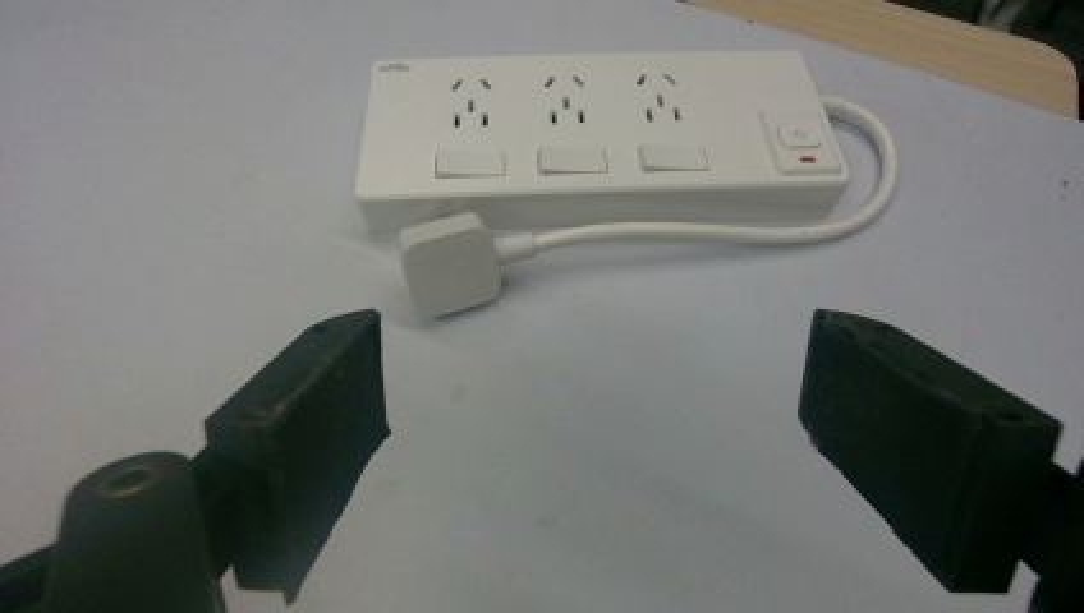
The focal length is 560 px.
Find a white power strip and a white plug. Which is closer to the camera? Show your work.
White power strip: pixel (602, 134), depth ~ 24.8 cm
White plug: pixel (448, 264), depth ~ 21.3 cm
Depths: 21.3 < 24.8
Closer: white plug
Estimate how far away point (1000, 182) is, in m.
0.268
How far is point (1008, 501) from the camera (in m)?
0.065
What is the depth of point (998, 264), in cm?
24.6
